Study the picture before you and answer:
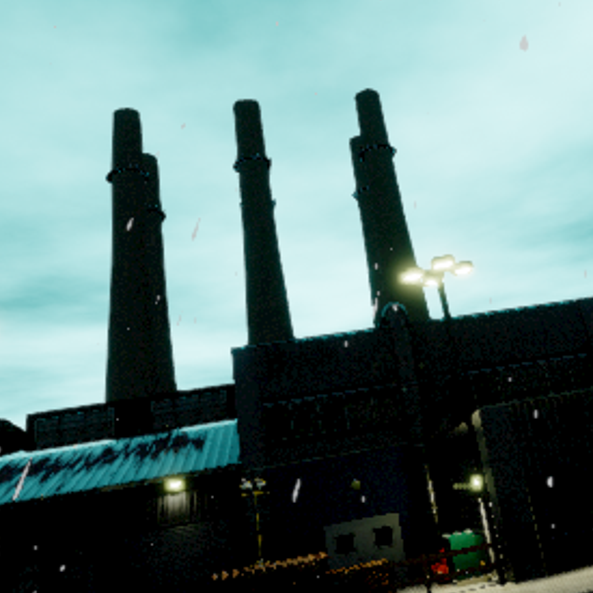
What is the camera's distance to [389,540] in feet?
94.4

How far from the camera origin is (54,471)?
112 feet

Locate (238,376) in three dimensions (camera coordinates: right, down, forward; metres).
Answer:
(-2.12, 3.18, 30.52)

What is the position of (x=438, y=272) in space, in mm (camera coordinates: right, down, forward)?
(5083, -874, 23456)

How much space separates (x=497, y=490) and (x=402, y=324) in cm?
1006

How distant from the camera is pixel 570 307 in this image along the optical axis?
103 feet

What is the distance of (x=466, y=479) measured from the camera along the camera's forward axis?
25653mm

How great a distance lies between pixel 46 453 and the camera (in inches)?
1463

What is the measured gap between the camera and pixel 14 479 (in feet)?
111

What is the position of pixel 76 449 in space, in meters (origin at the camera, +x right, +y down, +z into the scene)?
(-10.26, 7.18, 37.12)

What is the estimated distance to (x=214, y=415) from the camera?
4075 centimetres

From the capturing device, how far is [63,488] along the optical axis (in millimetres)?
31441

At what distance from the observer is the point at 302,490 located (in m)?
29.3
